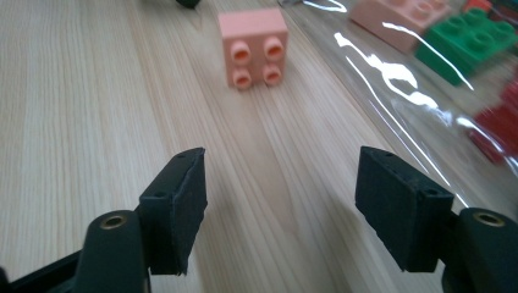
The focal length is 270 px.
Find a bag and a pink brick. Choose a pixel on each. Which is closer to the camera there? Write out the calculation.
Bag: at (429, 79), depth: about 15.0 cm
Pink brick: at (253, 47), depth: about 12.6 cm
Comparison: 12.6 < 15.0
Closer to the camera: pink brick
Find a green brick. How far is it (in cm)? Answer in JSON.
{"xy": [470, 42], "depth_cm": 13.6}
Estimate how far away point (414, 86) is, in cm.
14.8
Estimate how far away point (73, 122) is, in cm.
13.3
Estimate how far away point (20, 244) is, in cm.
10.2
